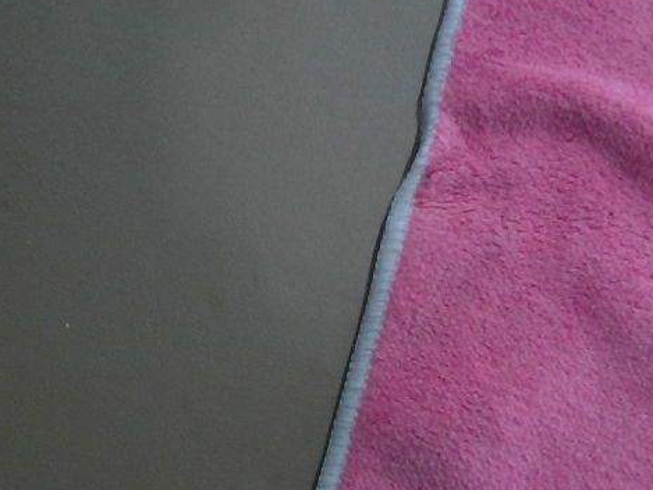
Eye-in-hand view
the spot at 429,259 z-depth: 188 mm
the spot at 599,153 observed depth: 194 mm
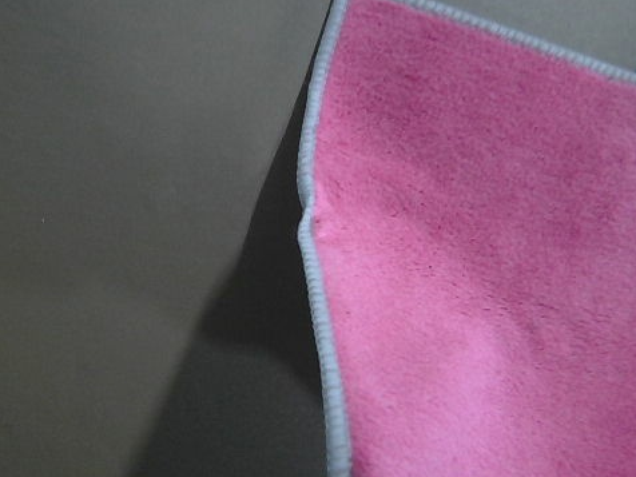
the spot at 314,114 z-depth: 250 mm
the spot at 382,241 observed depth: 250 mm
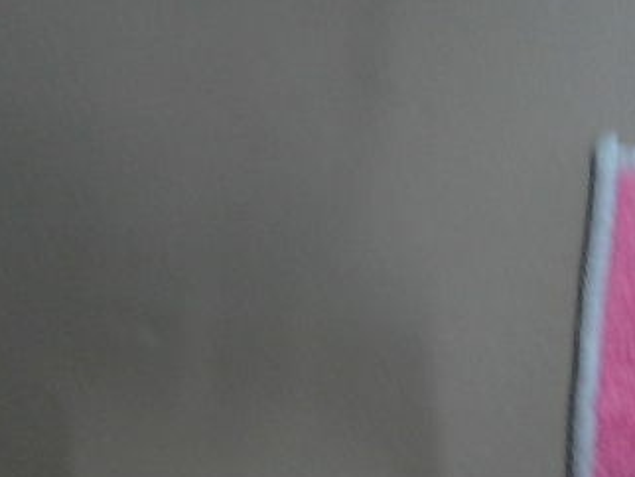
the spot at 497,142 z-depth: 242 mm
the spot at 584,22 observed depth: 246 mm
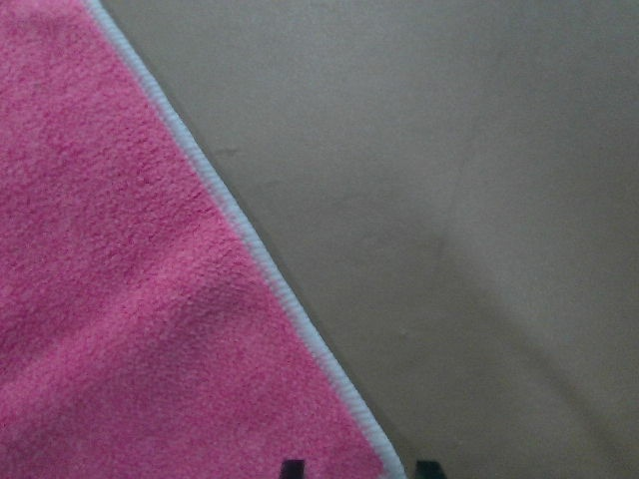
the spot at 168,116 z-depth: 172 mm
the spot at 4,131 observed depth: 175 mm
